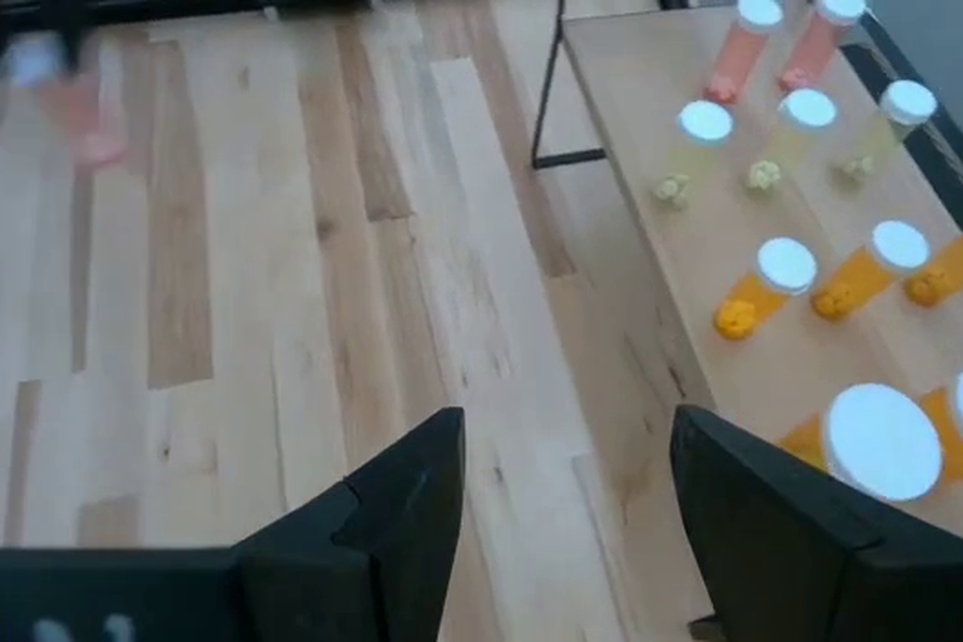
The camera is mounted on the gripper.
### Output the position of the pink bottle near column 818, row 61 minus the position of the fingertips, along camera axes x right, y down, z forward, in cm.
(18.8, -19.4, 27.2)

